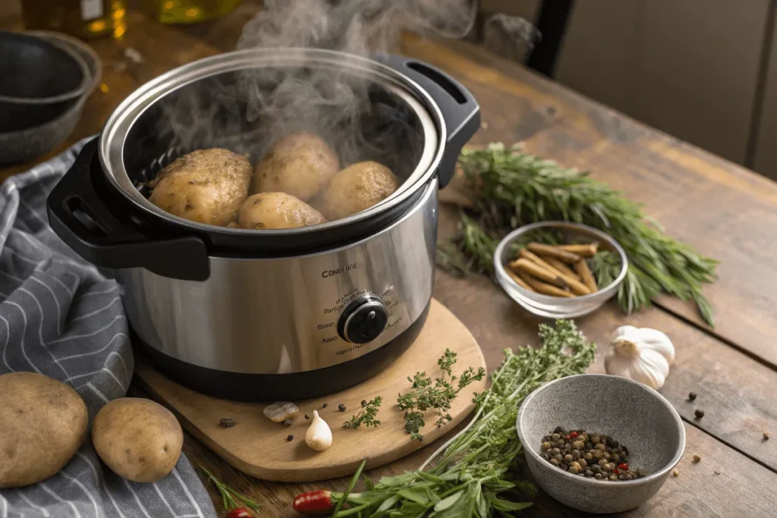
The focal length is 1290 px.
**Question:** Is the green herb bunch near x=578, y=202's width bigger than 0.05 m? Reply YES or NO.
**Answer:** YES

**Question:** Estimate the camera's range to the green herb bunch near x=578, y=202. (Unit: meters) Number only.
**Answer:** 1.021

